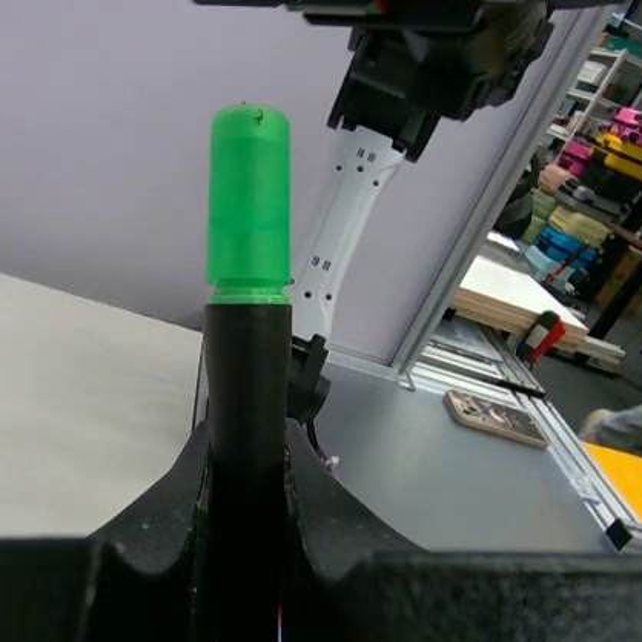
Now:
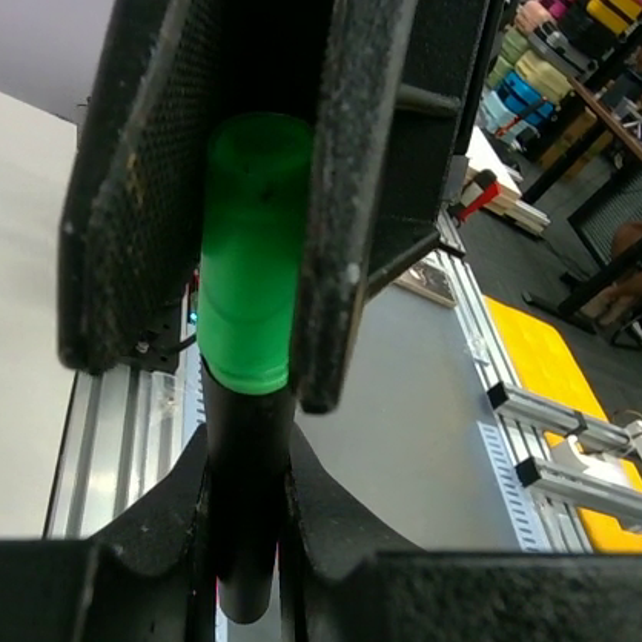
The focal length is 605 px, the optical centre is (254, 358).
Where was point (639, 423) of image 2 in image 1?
out of view
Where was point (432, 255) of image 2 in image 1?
[511, 398]
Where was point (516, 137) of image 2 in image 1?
[568, 280]
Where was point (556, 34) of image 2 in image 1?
[581, 188]
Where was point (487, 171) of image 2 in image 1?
[548, 312]
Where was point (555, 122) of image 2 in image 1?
[601, 263]
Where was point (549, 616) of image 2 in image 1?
on the gripper
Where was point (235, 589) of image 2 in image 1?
moved
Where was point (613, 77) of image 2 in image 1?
out of view
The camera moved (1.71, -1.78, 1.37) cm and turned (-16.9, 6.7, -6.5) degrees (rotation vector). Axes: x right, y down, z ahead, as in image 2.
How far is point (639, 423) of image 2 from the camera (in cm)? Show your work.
In image 1: out of view, so can't triangulate
Estimated depth ≈ 85.6 cm
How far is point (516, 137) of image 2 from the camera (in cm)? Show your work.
In image 1: (568, 280)
Lens distortion: small
Corrected for the turn = (568, 280) rotated by (16.9, -6.7, 6.5) degrees = (519, 130)
Parallax in y = 130 - 137 = -7 px, too small to triangulate
Estimated depth ≈ 422.8 cm
